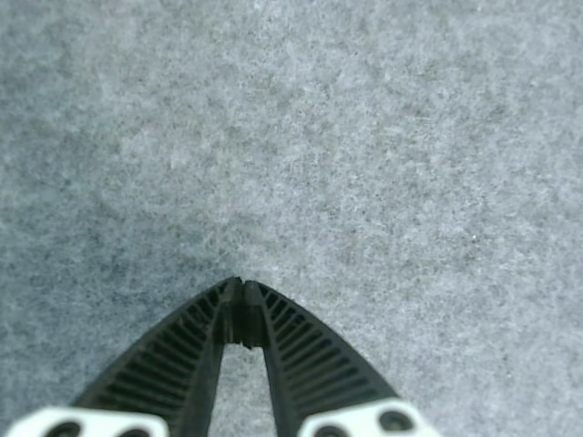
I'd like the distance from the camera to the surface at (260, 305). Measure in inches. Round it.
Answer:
Approximately 4 inches.
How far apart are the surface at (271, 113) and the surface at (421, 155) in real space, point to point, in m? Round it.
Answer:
Approximately 0.06 meters.
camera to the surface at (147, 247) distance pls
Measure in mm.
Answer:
Approximately 142 millimeters.
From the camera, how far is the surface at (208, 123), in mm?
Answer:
Approximately 150 millimeters.
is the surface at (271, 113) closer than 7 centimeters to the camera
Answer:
No.
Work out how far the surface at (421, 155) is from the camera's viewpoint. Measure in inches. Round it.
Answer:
Approximately 6 inches.
